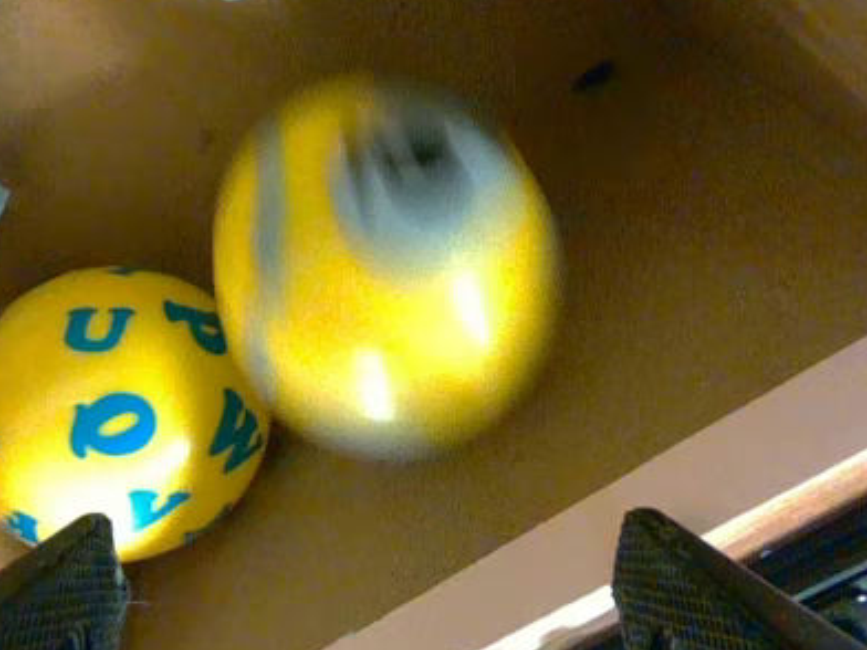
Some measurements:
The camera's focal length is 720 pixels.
1. For alignment with the yellow ball at (111, 425), what lateral step should the arm take (cm)? Positive means right.
-5.0
2. how far forward along the gripper's pointing direction is the yellow ball at (111, 425) relative to the finger tips
Use cm.
4.1
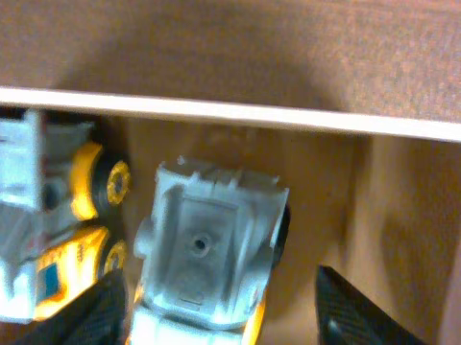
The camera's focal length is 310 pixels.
3. For alignment with the toy truck at (15, 239), what lateral step should the arm take (cm)? Positive means right.
-7.3
4. how far forward along the gripper's pointing direction is the toy truck at (15, 239) relative to the finger tips
Use cm.
2.1
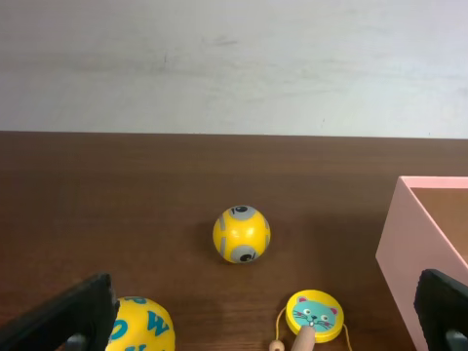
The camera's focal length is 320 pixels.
5. For alignment with the yellow lettered ball at (241, 233), what lateral step should the arm take (cm)? Count right as positive.
-2.6
6. how far forward along the gripper's pointing direction is the yellow lettered ball at (241, 233) relative to the finger tips
Use cm.
17.9
